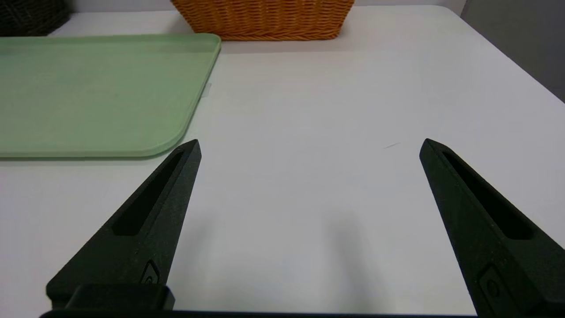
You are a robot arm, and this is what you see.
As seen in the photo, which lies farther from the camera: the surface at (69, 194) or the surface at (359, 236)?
surface at (69, 194)
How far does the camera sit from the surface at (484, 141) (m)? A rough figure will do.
0.27
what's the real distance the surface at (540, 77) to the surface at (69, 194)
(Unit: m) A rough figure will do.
0.88
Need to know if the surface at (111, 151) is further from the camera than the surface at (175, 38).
no
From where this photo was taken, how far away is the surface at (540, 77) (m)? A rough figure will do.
0.64
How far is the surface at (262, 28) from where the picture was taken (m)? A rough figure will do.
0.42
